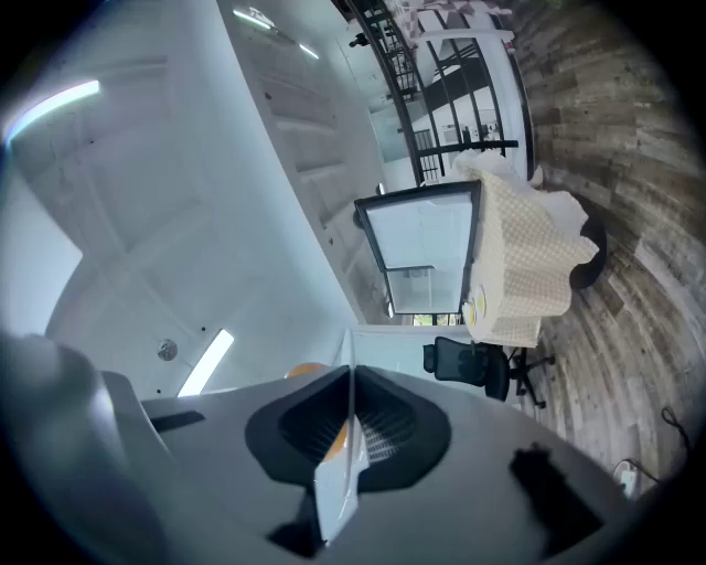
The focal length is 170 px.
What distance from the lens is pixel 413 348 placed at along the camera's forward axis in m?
2.084

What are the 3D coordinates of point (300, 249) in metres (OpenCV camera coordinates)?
(-0.700, -0.423, 2.064)

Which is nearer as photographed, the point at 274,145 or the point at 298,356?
the point at 274,145

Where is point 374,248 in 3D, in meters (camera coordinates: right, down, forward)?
(0.091, -0.159, 0.766)

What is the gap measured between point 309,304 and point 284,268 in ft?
2.539

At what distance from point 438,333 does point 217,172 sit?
3649 millimetres

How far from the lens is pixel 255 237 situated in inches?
85.28

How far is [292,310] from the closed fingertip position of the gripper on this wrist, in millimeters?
3307

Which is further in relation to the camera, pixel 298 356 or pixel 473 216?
pixel 298 356

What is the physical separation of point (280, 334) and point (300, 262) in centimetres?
165.6

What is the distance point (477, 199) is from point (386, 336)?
7.199 feet

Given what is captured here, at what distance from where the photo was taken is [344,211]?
4658mm

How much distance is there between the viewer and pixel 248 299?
251.8 cm

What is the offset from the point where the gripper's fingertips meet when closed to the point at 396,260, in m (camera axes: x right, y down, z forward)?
(0.210, -0.160, 0.691)

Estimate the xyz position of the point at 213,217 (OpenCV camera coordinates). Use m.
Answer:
(-2.173, -0.998, 2.014)

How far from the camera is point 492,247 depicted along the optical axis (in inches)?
18.48

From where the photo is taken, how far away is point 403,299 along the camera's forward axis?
1.188m

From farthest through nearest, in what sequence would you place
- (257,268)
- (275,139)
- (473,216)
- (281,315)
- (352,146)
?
(352,146)
(281,315)
(257,268)
(275,139)
(473,216)

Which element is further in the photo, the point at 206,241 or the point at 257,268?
the point at 257,268

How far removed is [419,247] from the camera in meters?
0.702

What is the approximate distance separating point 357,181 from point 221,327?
15.979 feet

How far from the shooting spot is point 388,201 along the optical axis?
0.559 meters

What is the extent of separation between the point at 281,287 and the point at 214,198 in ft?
5.816

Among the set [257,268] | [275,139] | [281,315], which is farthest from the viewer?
[281,315]

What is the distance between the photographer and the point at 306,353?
8.349 feet

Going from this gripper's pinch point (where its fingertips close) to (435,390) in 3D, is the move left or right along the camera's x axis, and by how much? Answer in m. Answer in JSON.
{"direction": "right", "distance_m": 0.045}

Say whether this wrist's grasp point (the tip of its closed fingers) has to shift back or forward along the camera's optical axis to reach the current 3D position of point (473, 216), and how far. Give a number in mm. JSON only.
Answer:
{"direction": "forward", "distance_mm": 391}
